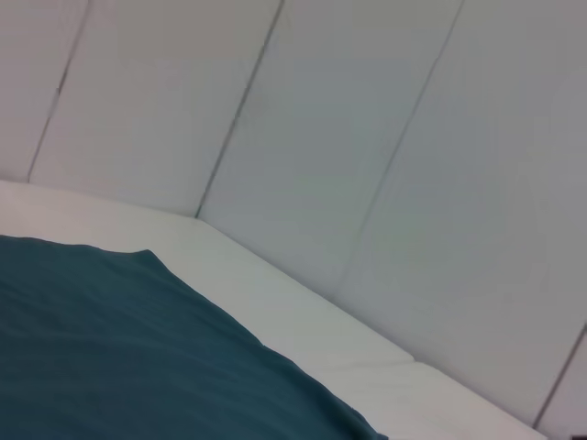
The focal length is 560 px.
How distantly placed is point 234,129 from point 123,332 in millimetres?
727

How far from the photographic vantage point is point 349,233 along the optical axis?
1001 millimetres

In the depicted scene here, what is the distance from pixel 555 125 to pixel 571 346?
31.7 cm

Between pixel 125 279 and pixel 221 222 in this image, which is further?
pixel 221 222

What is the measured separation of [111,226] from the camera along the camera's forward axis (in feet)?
2.880

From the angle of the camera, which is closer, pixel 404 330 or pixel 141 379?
pixel 141 379

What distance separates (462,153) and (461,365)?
13.05 inches

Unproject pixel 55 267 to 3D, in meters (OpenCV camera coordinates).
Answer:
(-0.253, 0.048, 0.614)

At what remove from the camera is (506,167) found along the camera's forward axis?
85.6 cm

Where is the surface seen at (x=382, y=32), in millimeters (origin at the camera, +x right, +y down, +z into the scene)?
(170, -346, 1015)

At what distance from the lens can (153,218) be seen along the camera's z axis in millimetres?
1043

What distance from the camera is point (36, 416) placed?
36.3cm

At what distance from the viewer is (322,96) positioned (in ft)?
3.526

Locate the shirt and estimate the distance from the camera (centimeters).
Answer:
[111,348], 49.1 centimeters

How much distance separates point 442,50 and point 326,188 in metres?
0.309

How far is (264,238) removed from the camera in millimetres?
1114

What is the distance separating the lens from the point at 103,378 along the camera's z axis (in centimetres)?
44.0

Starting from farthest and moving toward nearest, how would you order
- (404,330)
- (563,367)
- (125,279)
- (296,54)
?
1. (296,54)
2. (404,330)
3. (563,367)
4. (125,279)
